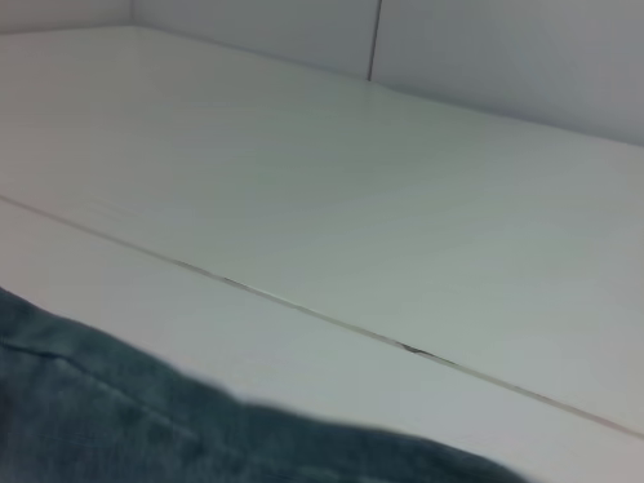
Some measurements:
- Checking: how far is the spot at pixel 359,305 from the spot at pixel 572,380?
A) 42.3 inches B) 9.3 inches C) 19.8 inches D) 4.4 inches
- D
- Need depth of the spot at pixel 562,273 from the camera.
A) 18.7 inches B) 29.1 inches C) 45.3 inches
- A
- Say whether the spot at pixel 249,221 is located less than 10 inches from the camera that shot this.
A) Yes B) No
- B
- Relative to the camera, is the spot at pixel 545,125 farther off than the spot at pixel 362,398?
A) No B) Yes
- B
